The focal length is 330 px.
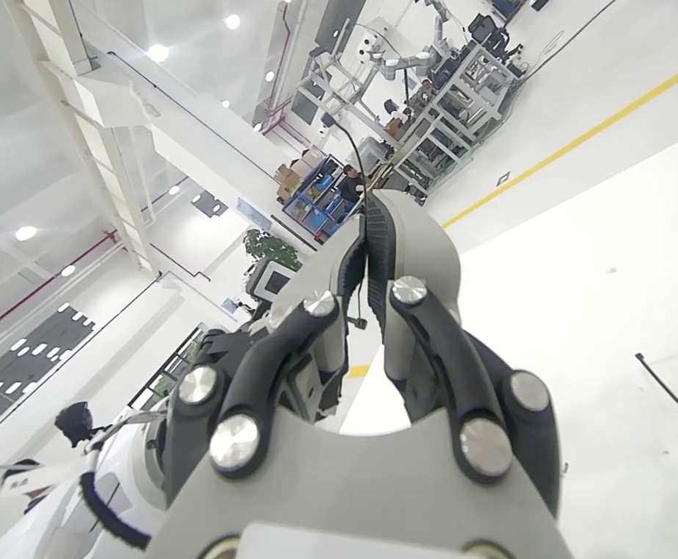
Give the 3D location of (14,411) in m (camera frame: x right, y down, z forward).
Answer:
(-4.881, 1.854, 5.908)

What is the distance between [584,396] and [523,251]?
25.6 cm

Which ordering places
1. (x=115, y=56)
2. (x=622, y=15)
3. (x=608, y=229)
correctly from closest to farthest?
(x=608, y=229) < (x=622, y=15) < (x=115, y=56)

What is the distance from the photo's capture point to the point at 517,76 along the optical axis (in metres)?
3.65

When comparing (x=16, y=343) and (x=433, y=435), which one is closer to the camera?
(x=433, y=435)

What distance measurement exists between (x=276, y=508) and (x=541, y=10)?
6.79m

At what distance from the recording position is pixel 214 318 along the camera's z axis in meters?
7.28

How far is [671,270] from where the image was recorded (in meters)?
0.29

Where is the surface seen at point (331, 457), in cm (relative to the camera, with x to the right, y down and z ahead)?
(-0.1, 3.3, 7.3)

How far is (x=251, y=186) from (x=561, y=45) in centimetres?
407.9

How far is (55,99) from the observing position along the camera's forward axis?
3.76m

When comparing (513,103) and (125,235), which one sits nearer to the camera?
(513,103)

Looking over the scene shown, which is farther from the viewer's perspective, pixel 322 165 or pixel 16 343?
pixel 16 343

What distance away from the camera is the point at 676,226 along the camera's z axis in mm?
300

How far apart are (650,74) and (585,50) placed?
1.41 m

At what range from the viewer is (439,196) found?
3939 mm

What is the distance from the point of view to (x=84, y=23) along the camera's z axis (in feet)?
9.89

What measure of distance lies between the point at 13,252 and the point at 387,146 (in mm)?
5686

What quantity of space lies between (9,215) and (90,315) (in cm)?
227.3

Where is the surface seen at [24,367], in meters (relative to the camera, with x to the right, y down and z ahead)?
(-5.048, 1.277, 6.150)

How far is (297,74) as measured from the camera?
6033mm

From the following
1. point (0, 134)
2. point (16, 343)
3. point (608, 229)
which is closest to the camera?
point (608, 229)

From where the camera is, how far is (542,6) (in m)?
4.15
